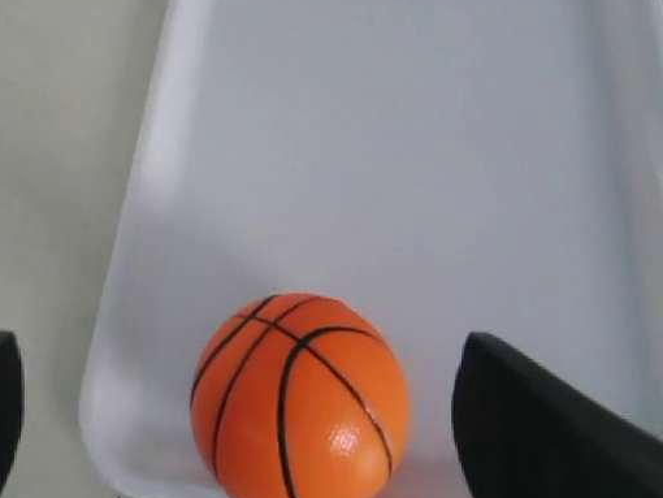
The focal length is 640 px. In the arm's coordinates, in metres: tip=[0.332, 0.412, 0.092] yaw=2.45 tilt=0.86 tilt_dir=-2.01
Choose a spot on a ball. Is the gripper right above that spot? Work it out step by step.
Ball: at (299, 407)
Spot straight below the gripper: (276, 406)
Offset right in the image ≈ 0.004 m
Offset up in the image ≈ 0.000 m
Image right, in the arm's axes = (cos(yaw), sin(yaw)) = (cos(2.45), sin(2.45)) = (-0.770, 0.638)
Image up, in the arm's axes = (-sin(yaw), cos(yaw)) = (-0.638, -0.770)
Move = offset right × image right + offset up × image up = 0.004 × (-0.770, 0.638) + 0.000 × (-0.638, -0.770) = (-0.003, 0.003) m
Goal = tip + move = (0.332, 0.412) + (-0.003, 0.003) = (0.329, 0.415) m
Length of the move = √((-0.003)² + 0.003²) = 0.004 m
Lined up (within 0.02 m)? 0.004 < 0.02, so yes
